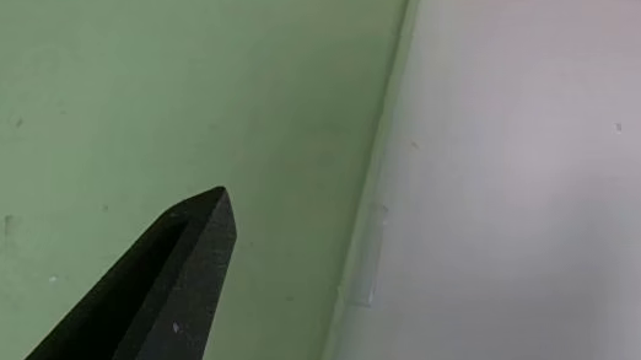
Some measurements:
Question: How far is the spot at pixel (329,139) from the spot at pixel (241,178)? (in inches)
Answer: 1.1 in

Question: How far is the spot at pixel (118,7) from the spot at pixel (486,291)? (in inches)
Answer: 5.9 in

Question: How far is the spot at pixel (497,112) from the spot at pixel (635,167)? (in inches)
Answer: 1.8 in

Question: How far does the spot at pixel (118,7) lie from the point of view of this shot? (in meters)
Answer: 0.279 m

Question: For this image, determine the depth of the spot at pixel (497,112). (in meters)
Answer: 0.244 m

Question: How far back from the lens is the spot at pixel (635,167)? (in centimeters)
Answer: 22.9 cm

